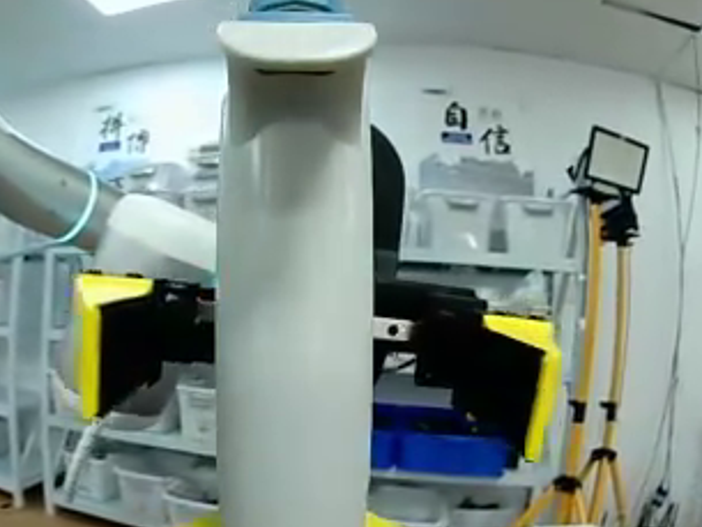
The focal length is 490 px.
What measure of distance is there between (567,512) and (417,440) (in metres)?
0.679

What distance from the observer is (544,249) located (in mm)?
1806

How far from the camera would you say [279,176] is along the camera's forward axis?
2.74 inches

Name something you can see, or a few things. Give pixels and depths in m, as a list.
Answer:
- pipette (293, 378): 0.070 m

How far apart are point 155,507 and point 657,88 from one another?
11.532ft

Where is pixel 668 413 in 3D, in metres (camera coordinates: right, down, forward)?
(1.747, 0.717, 2.130)

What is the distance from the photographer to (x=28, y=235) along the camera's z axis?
2.111 meters

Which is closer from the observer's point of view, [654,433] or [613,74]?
[654,433]

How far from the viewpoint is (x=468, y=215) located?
1.869 meters

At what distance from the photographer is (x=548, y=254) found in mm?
1802

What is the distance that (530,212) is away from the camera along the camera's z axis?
183.1cm

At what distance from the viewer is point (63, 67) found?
2.621 meters

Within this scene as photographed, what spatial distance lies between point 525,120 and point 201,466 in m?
2.418

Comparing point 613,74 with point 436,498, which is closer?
point 436,498

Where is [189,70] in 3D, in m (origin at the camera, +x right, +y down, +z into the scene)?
(-0.927, -1.198, 2.664)

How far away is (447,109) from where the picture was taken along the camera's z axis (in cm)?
247.0

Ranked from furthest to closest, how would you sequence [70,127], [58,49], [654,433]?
[70,127], [58,49], [654,433]

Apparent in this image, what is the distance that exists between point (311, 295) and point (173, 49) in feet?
9.960
